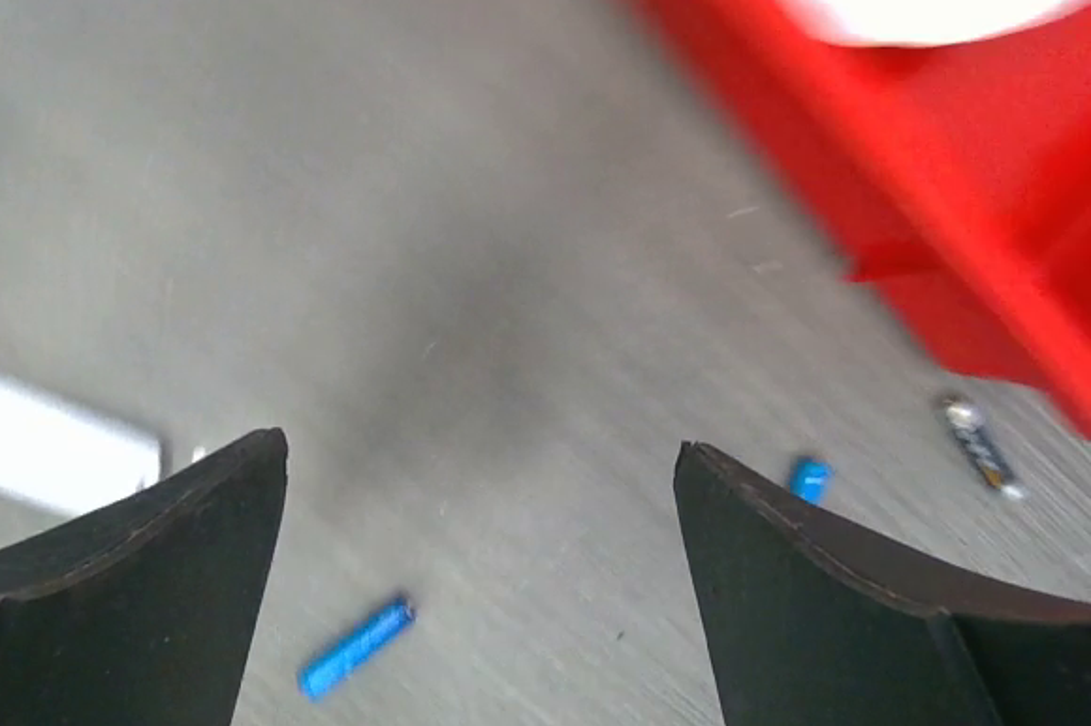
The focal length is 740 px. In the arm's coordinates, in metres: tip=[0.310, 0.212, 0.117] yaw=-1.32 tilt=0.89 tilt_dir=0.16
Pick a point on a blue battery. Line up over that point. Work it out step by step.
Blue battery: pixel (373, 636)
Spot straight below the gripper: (451, 422)
Offset right in the picture ≈ -0.025 m
Offset up in the picture ≈ -0.069 m
Picture right, in the arm's axes = (cos(yaw), sin(yaw)) = (cos(-1.32), sin(-1.32)) = (0.248, -0.969)
Picture up, in the arm's axes = (-sin(yaw), cos(yaw)) = (0.969, 0.248)
Move = offset right × picture right + offset up × picture up = -0.025 × (0.248, -0.969) + (-0.069) × (0.969, 0.248) = (-0.073, 0.007) m
Goal = tip + move = (0.310, 0.212) + (-0.073, 0.007) = (0.237, 0.219) m
Length of the move = √((-0.073)² + 0.007²) = 0.073 m
Lined up before moving (within 0.02 m)? 0.073 ≥ 0.02, so no
